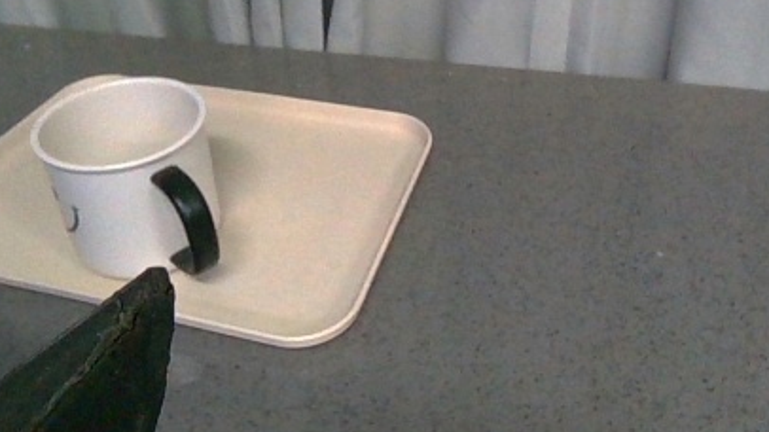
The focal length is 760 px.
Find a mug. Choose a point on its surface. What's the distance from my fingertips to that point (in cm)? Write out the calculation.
Where the fingertips would meet: at (484, 294), depth ≈ 10.0 cm
Mug: at (124, 144), depth ≈ 46.6 cm
Ahead = object depth - fingertip depth = 46.6 - 10.0 = 36.6 cm
Right of the fingertips ≈ -19.4 cm
Down from the fingertips ≈ -1.0 cm
Distance = √(ahead² + right² + down²) = √(36.6² + (-19.4)² + (-1.0)²) = 41.4 cm
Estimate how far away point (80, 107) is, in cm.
44.6
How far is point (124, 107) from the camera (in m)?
0.461
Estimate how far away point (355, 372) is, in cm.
38.5
